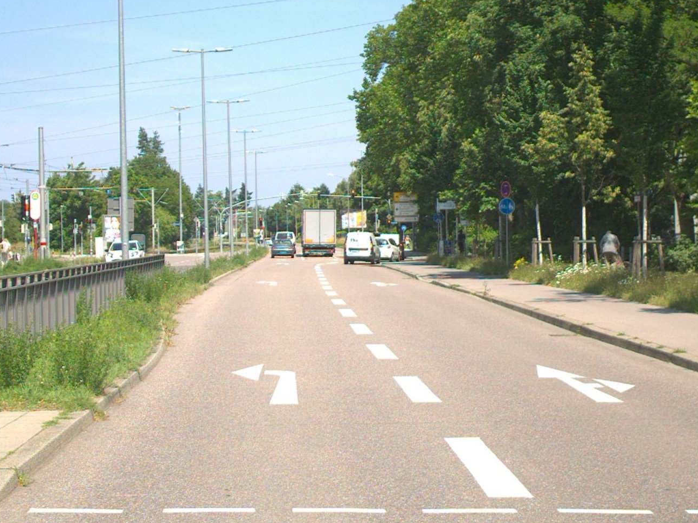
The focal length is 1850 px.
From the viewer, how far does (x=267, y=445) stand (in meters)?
13.1

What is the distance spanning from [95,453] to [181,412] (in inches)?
123

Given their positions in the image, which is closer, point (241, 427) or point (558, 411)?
point (241, 427)

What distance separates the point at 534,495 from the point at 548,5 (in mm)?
53419

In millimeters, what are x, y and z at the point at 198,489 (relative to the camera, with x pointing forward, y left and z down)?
(10891, 891, 1336)

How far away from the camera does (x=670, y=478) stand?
11.5m

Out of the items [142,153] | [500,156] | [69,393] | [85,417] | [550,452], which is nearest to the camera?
[550,452]

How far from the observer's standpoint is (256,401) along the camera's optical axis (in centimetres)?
1667

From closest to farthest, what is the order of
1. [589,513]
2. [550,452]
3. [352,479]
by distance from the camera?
[589,513] → [352,479] → [550,452]

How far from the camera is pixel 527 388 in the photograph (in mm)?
18150

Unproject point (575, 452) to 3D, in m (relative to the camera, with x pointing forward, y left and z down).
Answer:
(12.80, -1.57, 1.31)

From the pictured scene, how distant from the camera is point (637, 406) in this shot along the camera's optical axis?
16255 mm

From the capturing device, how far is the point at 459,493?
424 inches

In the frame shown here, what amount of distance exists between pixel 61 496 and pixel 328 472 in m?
1.86

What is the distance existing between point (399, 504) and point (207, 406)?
6015 mm

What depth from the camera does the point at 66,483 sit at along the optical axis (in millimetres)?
11146

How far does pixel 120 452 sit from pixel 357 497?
265 centimetres

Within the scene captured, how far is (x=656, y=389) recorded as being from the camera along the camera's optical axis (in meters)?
18.1

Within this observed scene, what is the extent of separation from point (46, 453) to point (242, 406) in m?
4.36

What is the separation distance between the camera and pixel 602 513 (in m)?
10.0

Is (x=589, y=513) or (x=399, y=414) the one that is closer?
(x=589, y=513)

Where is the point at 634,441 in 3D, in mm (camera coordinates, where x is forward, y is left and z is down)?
(13492, -2080, 1302)
